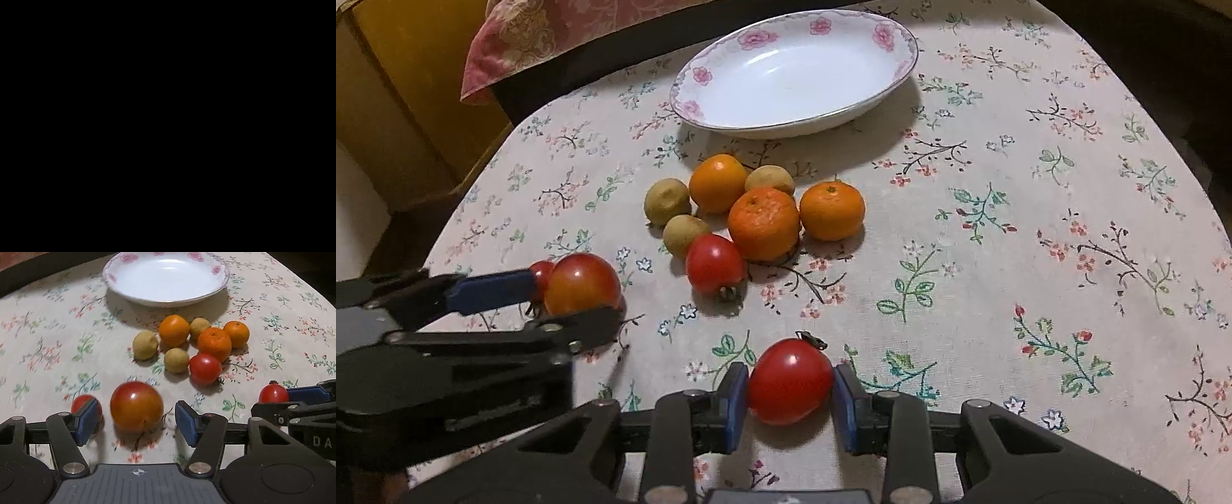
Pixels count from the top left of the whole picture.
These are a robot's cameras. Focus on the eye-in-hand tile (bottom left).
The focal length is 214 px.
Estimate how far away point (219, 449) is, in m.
0.069
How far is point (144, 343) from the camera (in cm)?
21.5
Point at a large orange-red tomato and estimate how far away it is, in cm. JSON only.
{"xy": [137, 405], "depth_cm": 15.5}
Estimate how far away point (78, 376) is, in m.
0.218
